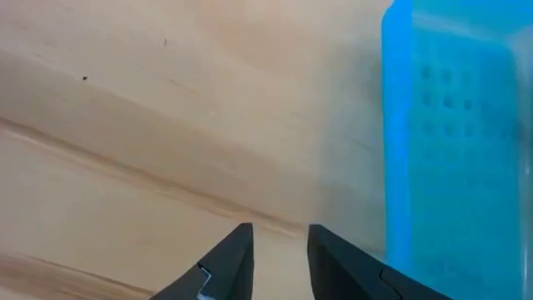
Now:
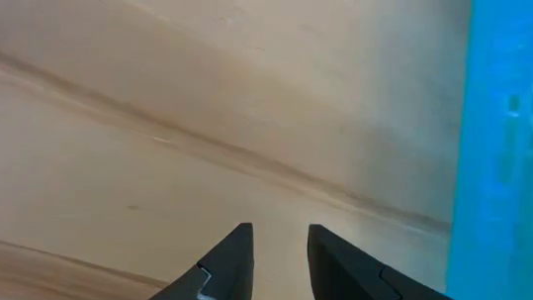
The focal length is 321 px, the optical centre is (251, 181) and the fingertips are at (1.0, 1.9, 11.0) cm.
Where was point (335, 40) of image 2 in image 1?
[291, 122]
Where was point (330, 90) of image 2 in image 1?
[289, 156]
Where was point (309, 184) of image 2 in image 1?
[271, 222]
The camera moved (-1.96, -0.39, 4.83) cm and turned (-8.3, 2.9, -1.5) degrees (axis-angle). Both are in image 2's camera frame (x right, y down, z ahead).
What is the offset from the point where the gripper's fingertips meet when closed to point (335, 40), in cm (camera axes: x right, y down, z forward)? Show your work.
In image 1: (291, 122)
Lens distortion: small
With the camera's turn undone = (291, 122) rotated by (8.3, -2.9, 1.5) degrees = (278, 74)
Parallax in x = 278 - 335 = -57 px
Pixels from centre = 278 - 251 = 27 px
Depth = (focal length * move right - pixels from centre * move ahead) / parallax = (321 * (-1.96) - 27 * 4.83) / (-57) = (-629.16 - 130.41) / (-57) = -759.57 / (-57) = 13.3 cm
Right of the camera = (x - centre x) * depth / focal length = (335 - 251) * 13.3 / 321 = 3.5 cm
Down from the camera = (y - centre y) * depth / focal length = (40 - 181) * 13.3 / 321 = -5.8 cm
From the fingertips = (right, down, depth) - fingertips = (3.5, -5.8, 13.3) - (1.0, 1.9, 11.0) = (2.5, -7.7, 2.3) cm
Would the fingertips close on that exact spot? no
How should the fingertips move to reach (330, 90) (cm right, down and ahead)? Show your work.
In image 1: (289, 156)
Lens distortion: small
With the camera's turn undone = (289, 156) rotated by (8.3, -2.9, 1.5) degrees = (275, 109)
Parallax in x = 275 - 330 = -55 px
Pixels from centre = 275 - 251 = 24 px
Depth = (focal length * move right - pixels from centre * move ahead) / parallax = (321 * (-1.96) - 24 * 4.83) / (-55) = (-629.16 - 115.92) / (-55) = -745.08 / (-55) = 13.5 cm
Right of the camera = (x - centre x) * depth / focal length = (330 - 251) * 13.5 / 321 = 3.3 cm
Down from the camera = (y - centre y) * depth / focal length = (90 - 181) * 13.5 / 321 = -3.8 cm
From the fingertips = (right, down, depth) - fingertips = (3.3, -3.8, 13.5) - (1.0, 1.9, 11.0) = (2.3, -5.7, 2.5) cm
Would the fingertips close on that exact spot? no
